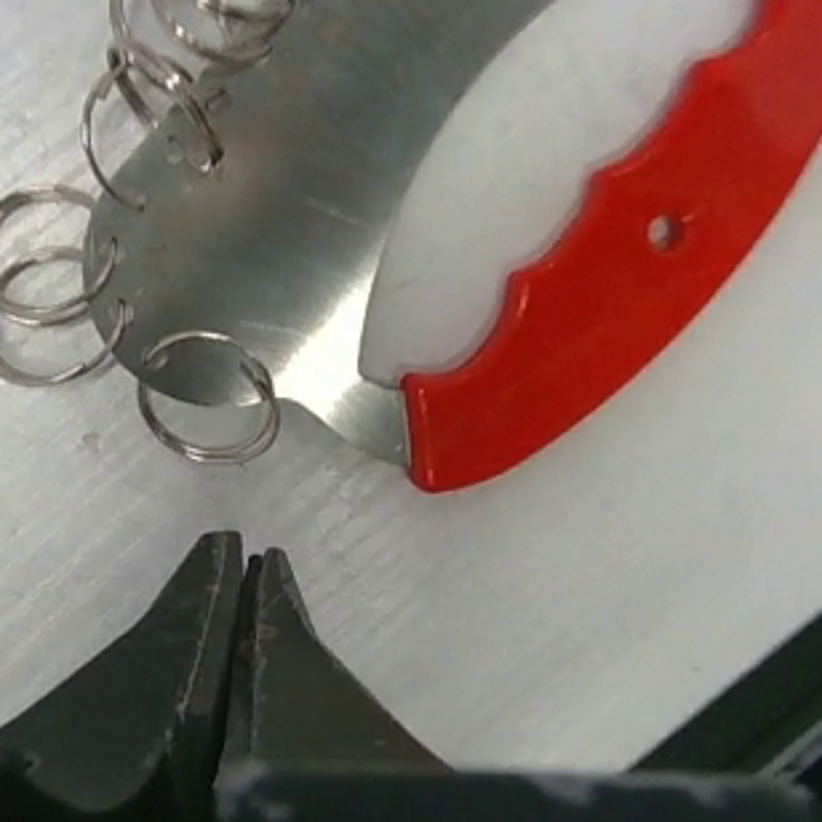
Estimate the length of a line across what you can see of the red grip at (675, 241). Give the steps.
True span ≈ 2.9 cm
Endpoints: (594, 174), (723, 281)
Apparent span = sqrt((723 - 594)^2 + (281 - 174)^2) = 168 px
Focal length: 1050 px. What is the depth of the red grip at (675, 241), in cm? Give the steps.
Distance from the camera = focal length * true span / apparent span = 1050 * 2.9 / 168 = 18.1 cm
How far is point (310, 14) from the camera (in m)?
0.170
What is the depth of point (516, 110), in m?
0.176
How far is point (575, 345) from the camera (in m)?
0.179
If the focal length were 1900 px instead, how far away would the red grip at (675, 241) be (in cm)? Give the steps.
Distance from the camera = focal length * true span / apparent span = 1900 * 2.9 / 168 = 32.8 cm
